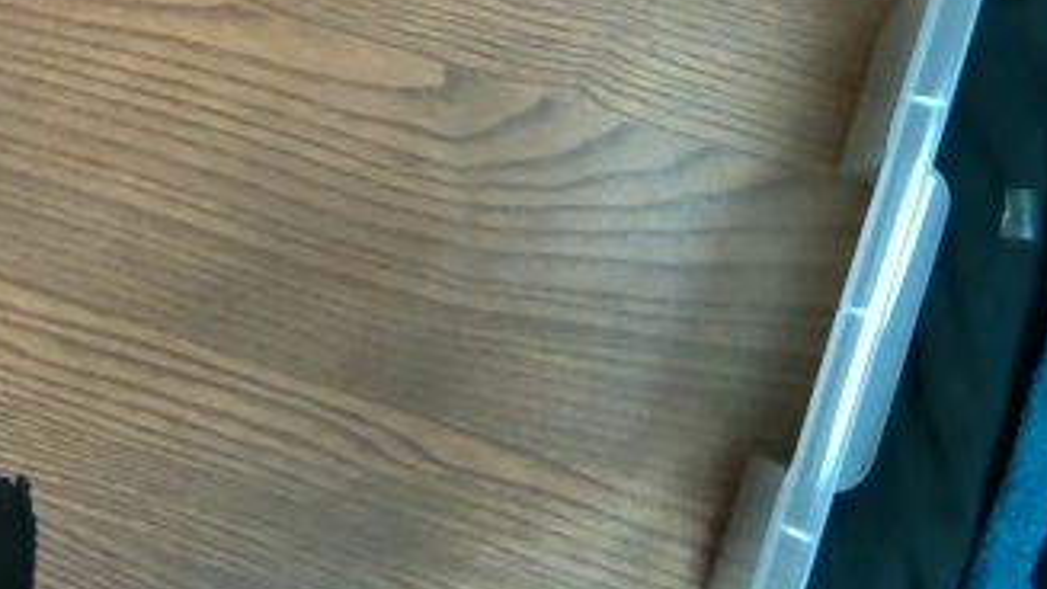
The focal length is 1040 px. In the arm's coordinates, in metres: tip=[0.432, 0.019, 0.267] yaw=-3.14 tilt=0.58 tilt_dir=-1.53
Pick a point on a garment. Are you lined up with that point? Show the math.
Garment: pixel (904, 516)
Spot straight below the gripper: (540, 358)
Error right in the picture ≈ 0.090 m
Error up in the picture ≈ -0.030 m
Picture right, in the arm's axes = (cos(yaw), sin(yaw)) = (cos(-3.14), sin(-3.14)) = (-1.000, -0.002)
Picture up, in the arm's axes = (-sin(yaw), cos(yaw)) = (0.002, -1.000)
Move = error right × picture right + error up × picture up = 0.090 × (-1.000, -0.002) + (-0.030) × (0.002, -1.000) = (-0.090, 0.030) m
Target = tip + move = (0.432, 0.019) + (-0.090, 0.030) = (0.342, 0.049) m
Distance to move = √((-0.090)² + 0.030²) = 0.095 m
Lined up (within 0.02 m)? 0.095 ≥ 0.02, so no
